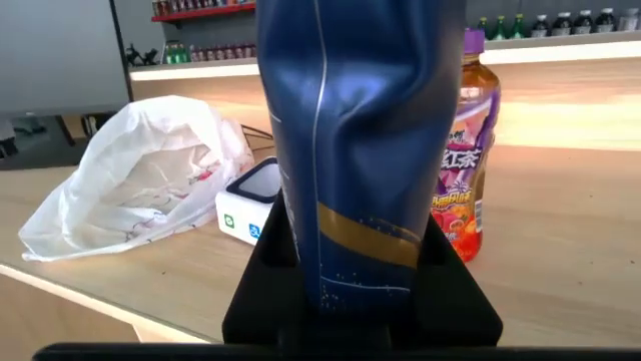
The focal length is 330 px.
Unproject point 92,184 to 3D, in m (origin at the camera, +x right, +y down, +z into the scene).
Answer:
(-0.356, 0.002, 0.516)

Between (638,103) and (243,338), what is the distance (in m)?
0.613

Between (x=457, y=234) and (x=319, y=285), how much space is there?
283 mm

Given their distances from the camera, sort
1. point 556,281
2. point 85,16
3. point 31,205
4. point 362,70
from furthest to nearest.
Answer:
1. point 85,16
2. point 31,205
3. point 556,281
4. point 362,70

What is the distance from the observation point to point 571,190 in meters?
0.419

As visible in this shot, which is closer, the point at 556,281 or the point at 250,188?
the point at 556,281

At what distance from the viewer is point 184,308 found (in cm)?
32.8

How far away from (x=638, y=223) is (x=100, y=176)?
735mm

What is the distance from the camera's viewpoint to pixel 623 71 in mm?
436

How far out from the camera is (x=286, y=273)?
7.7 centimetres

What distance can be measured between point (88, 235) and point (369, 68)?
1.671 feet

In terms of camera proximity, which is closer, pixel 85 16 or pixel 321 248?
pixel 321 248

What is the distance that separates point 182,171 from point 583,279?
612 mm

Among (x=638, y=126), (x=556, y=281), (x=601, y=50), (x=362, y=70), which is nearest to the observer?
(x=362, y=70)

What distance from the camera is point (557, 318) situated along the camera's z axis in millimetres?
272

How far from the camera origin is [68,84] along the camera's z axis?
76.0 cm

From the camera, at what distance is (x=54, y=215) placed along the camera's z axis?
45.9cm

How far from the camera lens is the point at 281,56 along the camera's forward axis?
51 mm

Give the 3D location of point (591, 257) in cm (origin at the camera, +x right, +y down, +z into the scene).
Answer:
(27.3, 7.4, 32.5)

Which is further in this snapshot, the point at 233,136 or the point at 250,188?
the point at 233,136

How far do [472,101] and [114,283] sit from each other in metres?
0.413

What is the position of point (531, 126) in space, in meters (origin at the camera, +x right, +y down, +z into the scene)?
(0.337, -0.088, 0.514)

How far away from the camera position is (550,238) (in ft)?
1.156
